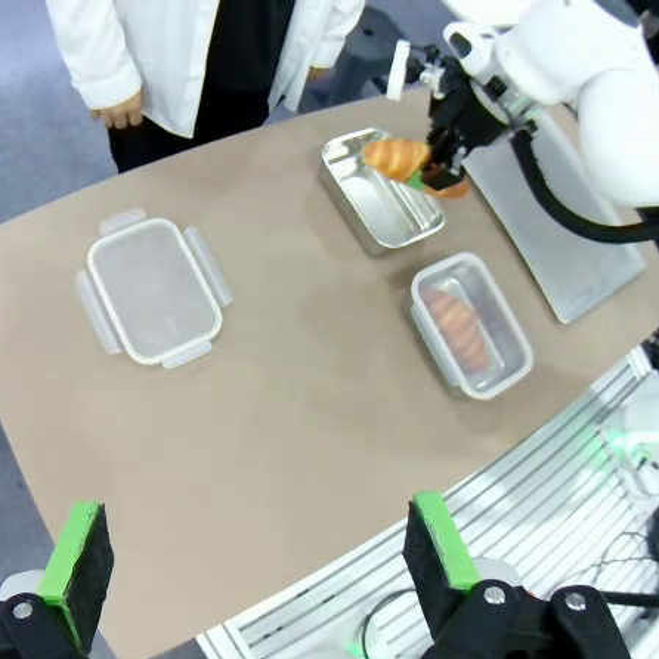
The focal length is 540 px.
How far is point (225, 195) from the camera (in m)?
0.736
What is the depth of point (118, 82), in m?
0.671
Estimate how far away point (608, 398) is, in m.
0.922
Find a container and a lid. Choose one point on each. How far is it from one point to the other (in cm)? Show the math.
Container: pixel (460, 274), depth ≈ 73.5 cm
Lid: pixel (158, 299), depth ≈ 67.9 cm
Gap across the image ≈ 42.4 cm
Depth gap = 73.5 - 67.9 = 5.6 cm
Straight-line distance = √(gap across the image² + depth gap²) = √(42.4² + 5.6²) = 42.8 cm
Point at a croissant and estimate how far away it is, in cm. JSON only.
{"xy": [457, 321], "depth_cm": 71.1}
